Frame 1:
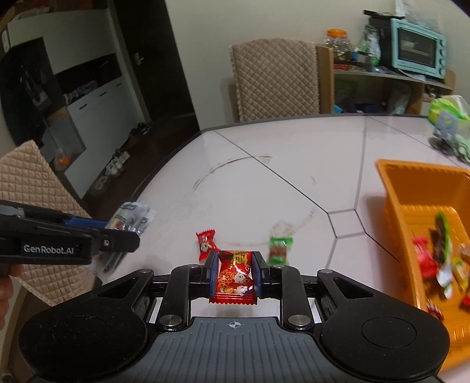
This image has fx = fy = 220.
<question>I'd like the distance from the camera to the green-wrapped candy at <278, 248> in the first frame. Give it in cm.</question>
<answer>around 25.4 cm</answer>
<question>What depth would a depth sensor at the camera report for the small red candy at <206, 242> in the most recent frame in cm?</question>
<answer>around 27.5 cm</answer>
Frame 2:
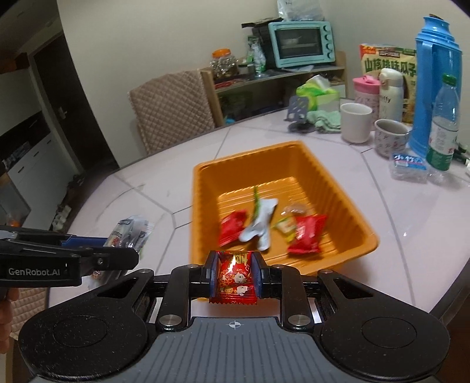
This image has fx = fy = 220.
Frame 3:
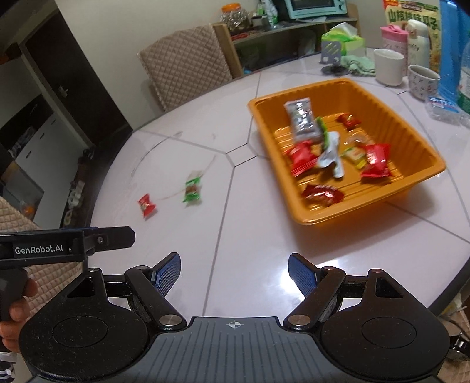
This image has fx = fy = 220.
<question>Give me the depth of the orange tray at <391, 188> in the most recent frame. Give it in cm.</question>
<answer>around 18.6 cm</answer>
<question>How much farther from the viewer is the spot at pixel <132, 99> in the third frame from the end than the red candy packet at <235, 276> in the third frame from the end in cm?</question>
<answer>around 245.5 cm</answer>
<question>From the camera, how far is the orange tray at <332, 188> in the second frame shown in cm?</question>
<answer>around 29.0 cm</answer>
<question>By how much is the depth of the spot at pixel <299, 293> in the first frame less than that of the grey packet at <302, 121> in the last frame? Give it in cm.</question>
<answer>26.8 cm</answer>
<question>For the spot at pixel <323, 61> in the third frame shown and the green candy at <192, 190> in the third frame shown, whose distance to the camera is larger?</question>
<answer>the spot at pixel <323, 61> in the third frame shown</answer>
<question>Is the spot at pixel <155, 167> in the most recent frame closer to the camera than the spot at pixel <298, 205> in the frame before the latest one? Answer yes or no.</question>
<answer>no</answer>
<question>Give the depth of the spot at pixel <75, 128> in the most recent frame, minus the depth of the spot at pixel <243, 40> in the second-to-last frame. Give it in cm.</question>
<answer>118.4 cm</answer>
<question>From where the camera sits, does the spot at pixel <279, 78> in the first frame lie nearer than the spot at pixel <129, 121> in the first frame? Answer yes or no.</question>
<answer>yes</answer>
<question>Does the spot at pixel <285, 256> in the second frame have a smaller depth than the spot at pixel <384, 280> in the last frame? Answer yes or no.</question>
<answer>no</answer>
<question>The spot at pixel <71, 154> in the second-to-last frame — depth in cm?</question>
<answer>around 247.9 cm</answer>
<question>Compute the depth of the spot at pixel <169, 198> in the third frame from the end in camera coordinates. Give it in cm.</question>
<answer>around 38.8 cm</answer>
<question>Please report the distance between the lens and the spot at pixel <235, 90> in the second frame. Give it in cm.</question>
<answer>around 139.7 cm</answer>
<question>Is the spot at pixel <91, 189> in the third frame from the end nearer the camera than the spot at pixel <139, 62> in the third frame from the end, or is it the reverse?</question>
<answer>the spot at pixel <91, 189> in the third frame from the end</answer>
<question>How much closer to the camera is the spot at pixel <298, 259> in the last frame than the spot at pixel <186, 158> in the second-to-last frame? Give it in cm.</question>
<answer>48.0 cm</answer>
